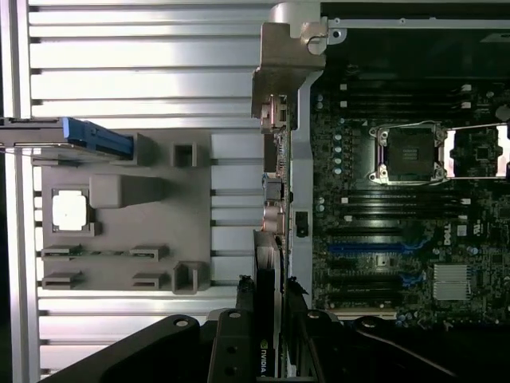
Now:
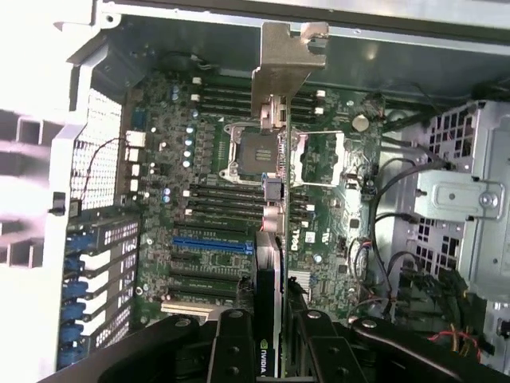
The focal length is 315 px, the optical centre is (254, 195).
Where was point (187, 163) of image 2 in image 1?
[339, 170]
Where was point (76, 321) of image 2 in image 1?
hidden
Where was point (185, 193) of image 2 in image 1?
[344, 200]
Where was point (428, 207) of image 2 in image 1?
out of view
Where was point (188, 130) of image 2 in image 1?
[336, 137]
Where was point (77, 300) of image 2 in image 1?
hidden
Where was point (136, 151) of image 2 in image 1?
hidden
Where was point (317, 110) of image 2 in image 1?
[464, 105]
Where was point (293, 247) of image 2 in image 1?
[446, 242]
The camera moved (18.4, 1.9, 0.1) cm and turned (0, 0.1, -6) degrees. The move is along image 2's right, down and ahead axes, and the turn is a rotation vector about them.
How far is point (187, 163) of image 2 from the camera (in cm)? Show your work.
Same point in image 1: (339, 170)
Lens distortion: small
Without the rotation = (339, 170) rotated by (0, -0.1, 6) degrees = (341, 179)
Disparity in x = 341 − 187 = 154 px
Pixels from centre = 341 − 254 = 87 px
Depth = (focal length × move right − pixels from centre × move ahead) / disparity = (315 × 18.4 − 87 × 0.1) / 154 = (5796 − 8.7) / 154 = 5787.3 / 154 = 37.6 cm
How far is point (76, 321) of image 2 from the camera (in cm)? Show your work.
Same point in image 1: hidden, so can't triangulate
Depth by eye ≈ 28.2 cm
